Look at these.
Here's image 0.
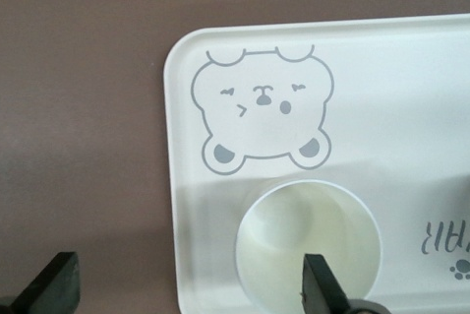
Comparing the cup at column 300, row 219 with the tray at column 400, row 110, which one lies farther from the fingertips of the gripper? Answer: the tray
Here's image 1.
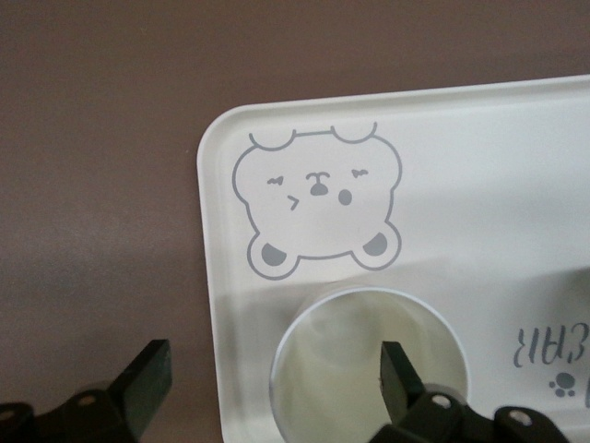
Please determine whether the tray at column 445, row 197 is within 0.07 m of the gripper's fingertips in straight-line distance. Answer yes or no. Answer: no
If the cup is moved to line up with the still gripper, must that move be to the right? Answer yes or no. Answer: no
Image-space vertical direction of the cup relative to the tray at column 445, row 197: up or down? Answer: down
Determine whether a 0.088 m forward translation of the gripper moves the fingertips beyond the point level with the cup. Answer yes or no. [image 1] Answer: yes
